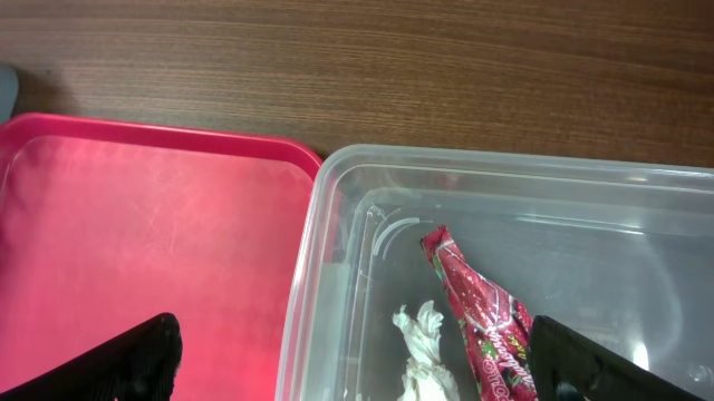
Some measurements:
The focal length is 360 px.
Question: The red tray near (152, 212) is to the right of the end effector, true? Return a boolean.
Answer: False

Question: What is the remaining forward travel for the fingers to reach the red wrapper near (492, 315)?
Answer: 9.4cm

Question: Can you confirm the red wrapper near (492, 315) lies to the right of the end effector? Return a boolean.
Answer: True

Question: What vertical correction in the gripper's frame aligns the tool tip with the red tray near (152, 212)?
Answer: Down by 5.2cm

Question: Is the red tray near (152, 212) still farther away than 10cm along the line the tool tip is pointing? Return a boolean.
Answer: True

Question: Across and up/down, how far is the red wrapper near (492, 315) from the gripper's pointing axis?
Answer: Right by 8.2cm and down by 8.0cm

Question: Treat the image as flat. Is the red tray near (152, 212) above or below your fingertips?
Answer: Above

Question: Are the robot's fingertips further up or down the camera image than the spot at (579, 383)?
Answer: Up

